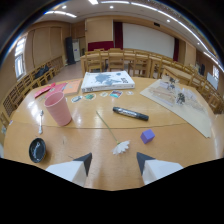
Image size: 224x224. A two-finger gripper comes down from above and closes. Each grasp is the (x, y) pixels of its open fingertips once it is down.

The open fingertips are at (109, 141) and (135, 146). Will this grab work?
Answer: Yes

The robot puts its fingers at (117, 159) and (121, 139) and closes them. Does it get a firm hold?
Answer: Yes

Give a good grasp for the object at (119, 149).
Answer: [[111, 146], [131, 150]]

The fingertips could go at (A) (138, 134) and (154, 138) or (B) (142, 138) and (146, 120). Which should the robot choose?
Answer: A

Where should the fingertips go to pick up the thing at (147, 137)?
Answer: [[143, 149], [148, 128]]

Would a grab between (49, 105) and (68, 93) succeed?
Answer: No

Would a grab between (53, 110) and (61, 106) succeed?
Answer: No

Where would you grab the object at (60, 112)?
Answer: [[46, 111], [67, 99]]

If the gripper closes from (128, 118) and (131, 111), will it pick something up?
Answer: Yes

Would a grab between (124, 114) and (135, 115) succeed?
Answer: No

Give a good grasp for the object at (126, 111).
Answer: [[126, 120], [131, 109]]

